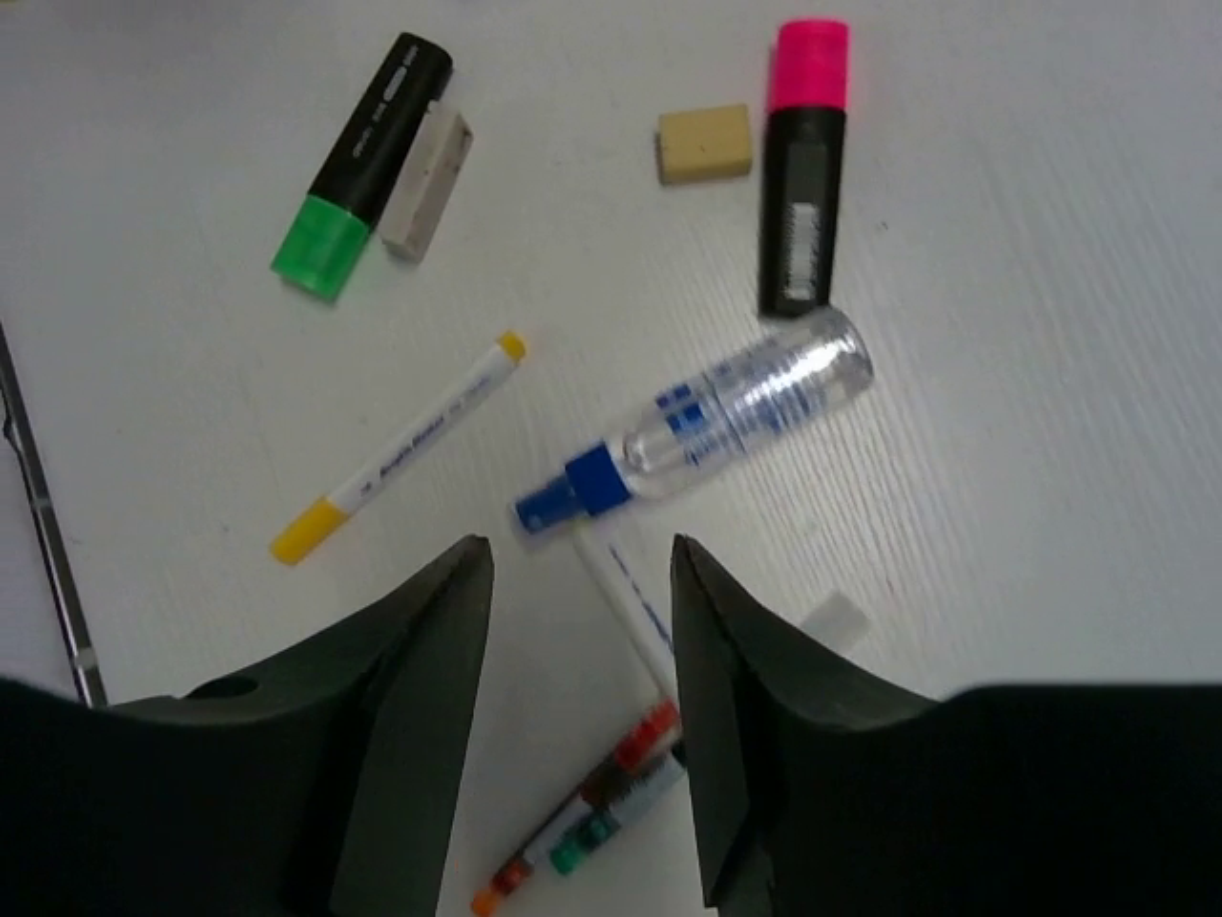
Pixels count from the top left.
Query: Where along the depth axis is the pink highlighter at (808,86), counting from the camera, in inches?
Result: around 10.2 in
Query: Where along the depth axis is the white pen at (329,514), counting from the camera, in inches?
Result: around 11.0 in
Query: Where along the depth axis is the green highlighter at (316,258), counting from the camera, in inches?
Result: around 10.9 in
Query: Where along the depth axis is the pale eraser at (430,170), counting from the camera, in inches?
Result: around 10.6 in
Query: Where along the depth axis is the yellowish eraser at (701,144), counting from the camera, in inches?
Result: around 10.6 in
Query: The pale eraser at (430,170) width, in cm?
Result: around 1.9 cm
